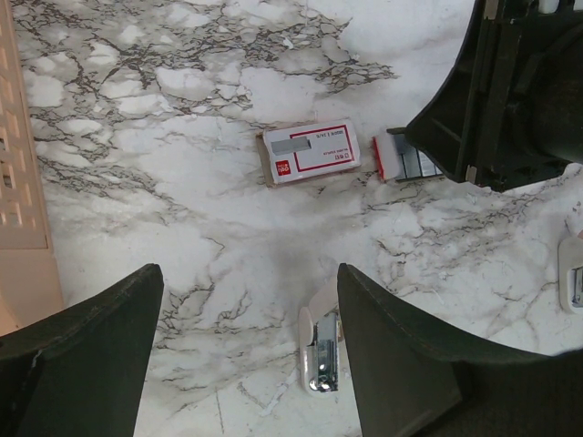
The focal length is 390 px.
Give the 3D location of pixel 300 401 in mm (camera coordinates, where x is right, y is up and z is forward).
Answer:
(6, -131, 281)

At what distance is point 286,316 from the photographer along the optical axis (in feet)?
0.926

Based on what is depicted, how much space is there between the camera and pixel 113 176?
0.255 metres

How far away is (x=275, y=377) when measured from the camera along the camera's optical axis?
0.277m

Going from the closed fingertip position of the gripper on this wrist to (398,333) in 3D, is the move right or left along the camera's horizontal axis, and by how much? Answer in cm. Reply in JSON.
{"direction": "right", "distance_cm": 3.9}

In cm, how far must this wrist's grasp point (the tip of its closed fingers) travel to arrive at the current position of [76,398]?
7.8

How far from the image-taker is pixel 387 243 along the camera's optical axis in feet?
1.012

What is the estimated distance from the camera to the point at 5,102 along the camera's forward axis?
0.688ft

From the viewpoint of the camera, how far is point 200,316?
0.870 feet

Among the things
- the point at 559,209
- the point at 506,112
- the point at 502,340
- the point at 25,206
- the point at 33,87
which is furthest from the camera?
the point at 559,209

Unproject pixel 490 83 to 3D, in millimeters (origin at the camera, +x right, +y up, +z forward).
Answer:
(97, 66, 199)

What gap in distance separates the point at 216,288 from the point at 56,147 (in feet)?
0.457

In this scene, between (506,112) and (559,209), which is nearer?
(506,112)

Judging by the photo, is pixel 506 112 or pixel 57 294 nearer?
pixel 506 112

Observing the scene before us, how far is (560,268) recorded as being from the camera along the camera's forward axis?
35.2cm

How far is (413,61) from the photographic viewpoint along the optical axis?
0.326 metres

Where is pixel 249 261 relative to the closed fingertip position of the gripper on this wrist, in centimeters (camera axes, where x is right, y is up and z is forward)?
(-1.4, -1.0, 12.9)

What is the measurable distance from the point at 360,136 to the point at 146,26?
17.3 cm

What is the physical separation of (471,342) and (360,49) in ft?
0.929

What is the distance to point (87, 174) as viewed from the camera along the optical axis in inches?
9.86

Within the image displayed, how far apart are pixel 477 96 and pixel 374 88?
0.389ft

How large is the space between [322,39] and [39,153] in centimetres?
21.7

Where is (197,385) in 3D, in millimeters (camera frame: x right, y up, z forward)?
(-64, -113, 261)

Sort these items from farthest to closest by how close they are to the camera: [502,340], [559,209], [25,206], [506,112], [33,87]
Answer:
[559,209]
[502,340]
[33,87]
[25,206]
[506,112]

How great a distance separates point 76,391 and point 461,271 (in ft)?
1.010

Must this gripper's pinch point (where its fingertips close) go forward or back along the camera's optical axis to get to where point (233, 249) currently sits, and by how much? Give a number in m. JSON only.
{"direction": "forward", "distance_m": 0.126}
